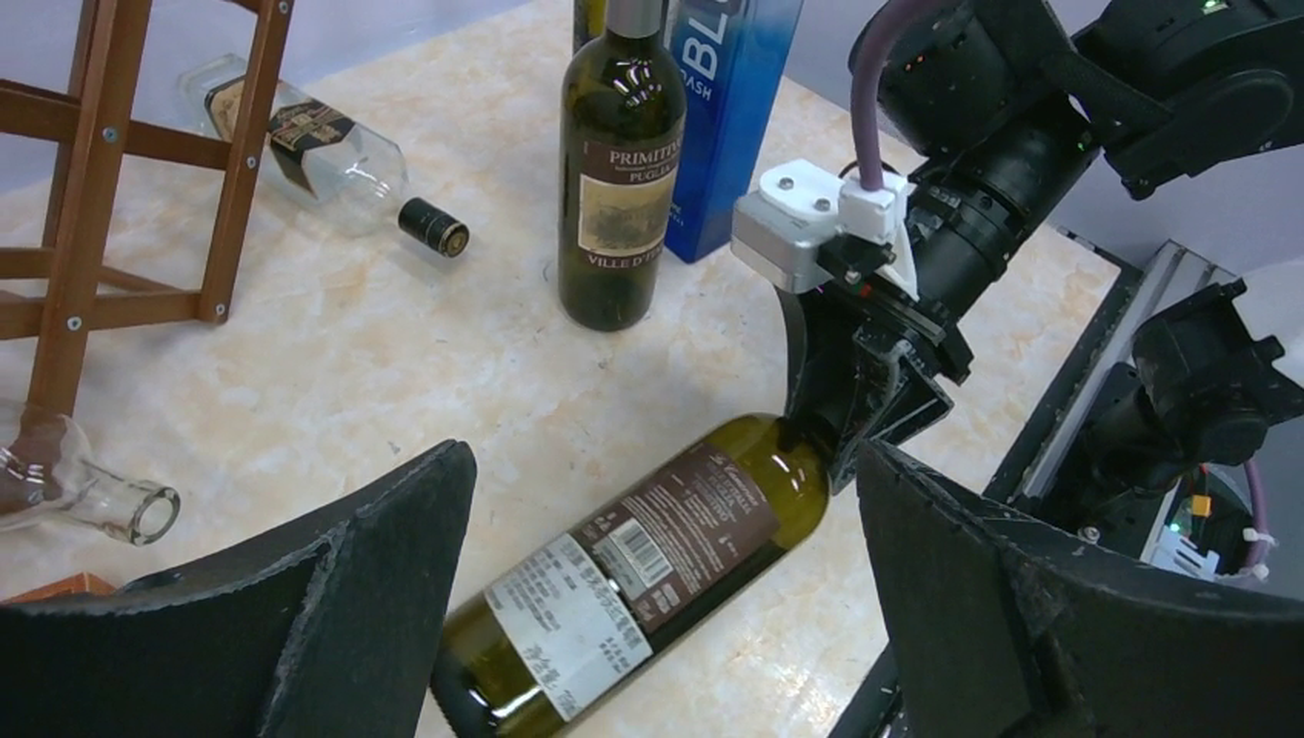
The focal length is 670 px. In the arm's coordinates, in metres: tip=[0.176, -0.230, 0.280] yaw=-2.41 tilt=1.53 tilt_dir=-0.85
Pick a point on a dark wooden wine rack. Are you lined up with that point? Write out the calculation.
Dark wooden wine rack: at (79, 119)
Going straight down, the gripper lands at: (617, 656)
Gap right in the picture ≈ -0.292 m
Gap up in the picture ≈ 0.232 m
Picture right, in the arm's axes = (cos(yaw), sin(yaw)) = (cos(-2.41), sin(-2.41)) = (-0.744, -0.668)
Picture up, in the arm's axes = (-sin(yaw), cos(yaw)) = (0.668, -0.744)
Move = gap right × picture right + gap up × picture up = -0.292 × (-0.744, -0.668) + 0.232 × (0.668, -0.744) = (0.372, 0.022) m
Target = tip + move = (0.176, -0.230) + (0.372, 0.022) = (0.548, -0.208) m
Length of the move = √(0.372² + 0.022²) = 0.373 m
Lined up (within 0.02 m)? 0.373 ≥ 0.02, so no
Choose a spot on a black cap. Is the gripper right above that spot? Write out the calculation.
Black cap: at (428, 223)
Going straight down, the gripper lands at: (617, 656)
Gap right in the picture ≈ -0.151 m
Gap up in the picture ≈ 0.311 m
Picture right, in the arm's axes = (cos(yaw), sin(yaw)) = (cos(-2.41), sin(-2.41)) = (-0.744, -0.668)
Picture up, in the arm's axes = (-sin(yaw), cos(yaw)) = (0.668, -0.744)
Move = gap right × picture right + gap up × picture up = -0.151 × (-0.744, -0.668) + 0.311 × (0.668, -0.744) = (0.320, -0.131) m
Target = tip + move = (0.176, -0.230) + (0.320, -0.131) = (0.496, -0.361) m
Length of the move = √(0.320² + (-0.131)²) = 0.346 m
Lined up (within 0.02 m)? 0.346 ≥ 0.02, so no
